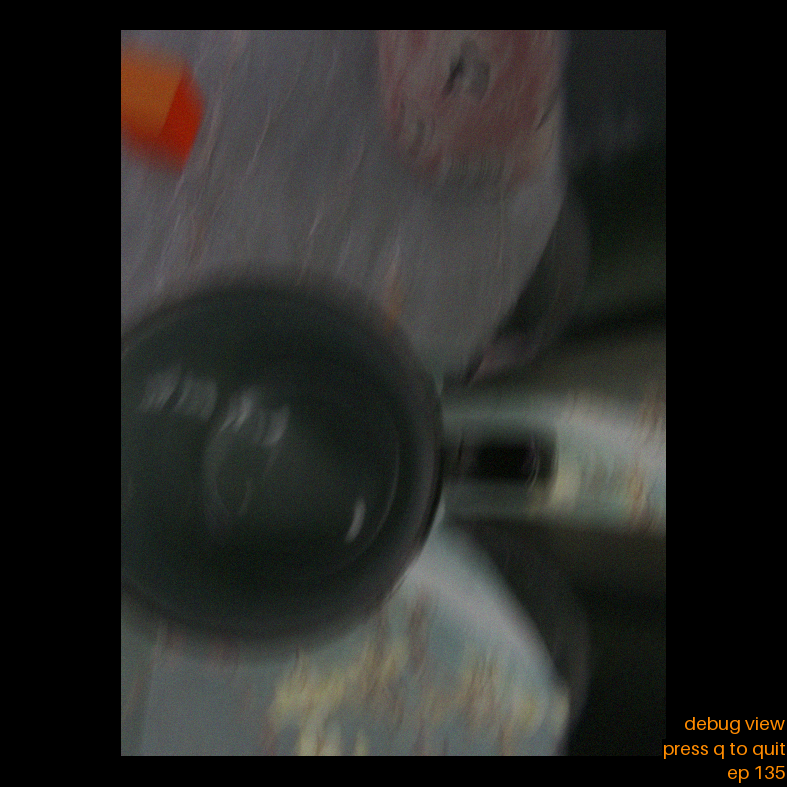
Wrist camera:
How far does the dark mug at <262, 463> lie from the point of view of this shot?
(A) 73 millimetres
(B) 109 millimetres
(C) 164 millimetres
C
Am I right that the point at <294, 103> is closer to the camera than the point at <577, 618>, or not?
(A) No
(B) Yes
A
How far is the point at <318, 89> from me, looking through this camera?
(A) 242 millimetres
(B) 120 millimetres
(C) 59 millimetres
A
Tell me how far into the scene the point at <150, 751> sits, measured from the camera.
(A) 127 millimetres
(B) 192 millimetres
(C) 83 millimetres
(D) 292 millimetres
B
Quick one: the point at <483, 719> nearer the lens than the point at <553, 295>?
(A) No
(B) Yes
A
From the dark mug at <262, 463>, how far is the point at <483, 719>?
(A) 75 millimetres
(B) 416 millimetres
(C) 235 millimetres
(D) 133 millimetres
D
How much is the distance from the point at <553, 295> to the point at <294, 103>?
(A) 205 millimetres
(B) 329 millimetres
A
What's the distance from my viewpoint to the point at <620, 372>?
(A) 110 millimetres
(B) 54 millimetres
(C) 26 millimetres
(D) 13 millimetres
A
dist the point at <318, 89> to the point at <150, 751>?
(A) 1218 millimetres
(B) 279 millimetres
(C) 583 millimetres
B
